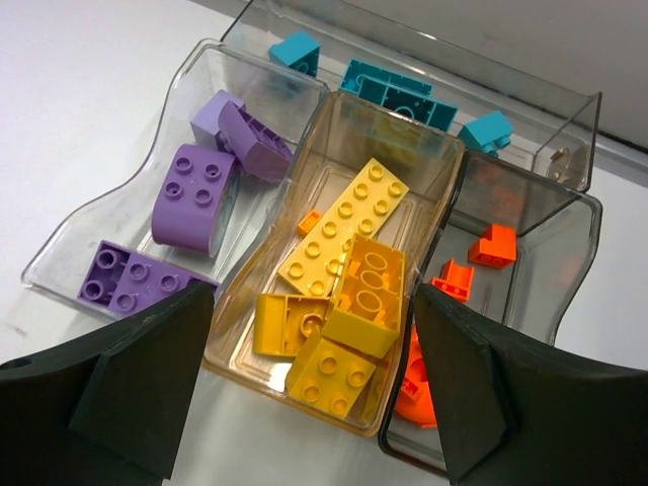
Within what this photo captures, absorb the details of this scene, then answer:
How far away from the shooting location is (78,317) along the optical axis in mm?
218

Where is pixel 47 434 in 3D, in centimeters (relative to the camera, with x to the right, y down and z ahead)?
(-4.6, 3.1, 6.4)

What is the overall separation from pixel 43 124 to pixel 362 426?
0.904 ft

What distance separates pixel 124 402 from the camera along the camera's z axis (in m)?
0.09

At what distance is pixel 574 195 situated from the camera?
8.45 inches

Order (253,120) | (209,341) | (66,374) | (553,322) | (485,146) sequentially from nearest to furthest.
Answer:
(66,374), (209,341), (553,322), (253,120), (485,146)

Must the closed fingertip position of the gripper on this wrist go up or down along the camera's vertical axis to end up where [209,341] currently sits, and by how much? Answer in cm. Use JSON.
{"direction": "down", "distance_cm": 2.2}

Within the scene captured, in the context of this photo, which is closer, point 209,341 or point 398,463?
point 209,341

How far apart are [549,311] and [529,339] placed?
149 millimetres

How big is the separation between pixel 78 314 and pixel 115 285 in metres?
0.04

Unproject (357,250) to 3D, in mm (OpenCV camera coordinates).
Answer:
(17, 1, 216)

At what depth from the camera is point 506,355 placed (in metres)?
0.08

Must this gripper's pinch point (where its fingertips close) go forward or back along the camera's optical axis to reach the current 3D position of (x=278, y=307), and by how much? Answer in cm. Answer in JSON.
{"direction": "forward", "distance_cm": 5.8}

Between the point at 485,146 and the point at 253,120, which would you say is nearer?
the point at 253,120

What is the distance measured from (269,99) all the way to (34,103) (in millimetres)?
166

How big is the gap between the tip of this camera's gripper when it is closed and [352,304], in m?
0.04

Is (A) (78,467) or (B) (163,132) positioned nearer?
(A) (78,467)

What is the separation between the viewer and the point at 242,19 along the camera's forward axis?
0.868 feet

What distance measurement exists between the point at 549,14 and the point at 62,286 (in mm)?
401

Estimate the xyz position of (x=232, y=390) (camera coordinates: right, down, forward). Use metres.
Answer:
(-0.051, 0.077, 0.213)

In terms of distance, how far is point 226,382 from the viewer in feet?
0.70

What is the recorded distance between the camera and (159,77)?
287 millimetres

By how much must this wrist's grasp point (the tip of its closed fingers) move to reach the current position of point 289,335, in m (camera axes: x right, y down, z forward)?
(-0.014, 0.029, 0.057)

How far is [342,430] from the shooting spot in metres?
0.21

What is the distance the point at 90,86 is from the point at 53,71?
3.0 cm

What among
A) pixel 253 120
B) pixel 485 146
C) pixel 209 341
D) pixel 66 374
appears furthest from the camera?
pixel 485 146

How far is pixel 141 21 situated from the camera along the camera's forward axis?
305 mm
